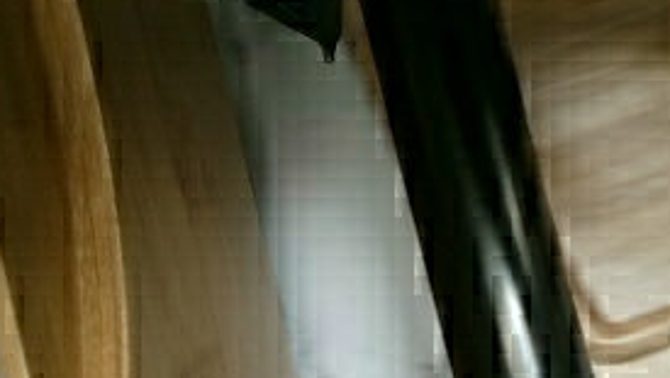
Is the distance from the camera to the point at (607,198) greater than the distance to the point at (252,52)? (Y/N) N.
Is the distance from the camera to the point at (337,347) greater than the distance to the point at (624,325)? (Y/N) Y.
From this vantage point, how far off is the point at (661,313)? Use a full sentence. The z-distance from the camera to the point at (661,313) is 18.0 cm.
Estimate the real-world distance between the point at (578,108) and the point at (337,347). Use a full sentence. In the real scene, the point at (578,108) and the point at (337,347) are separated by 9.1 cm, point to point.
I want to know how far the point at (661,313) is from the point at (624,325). Use a full sentence. From the point at (661,313) to the point at (624,325) it is 0.9 cm.
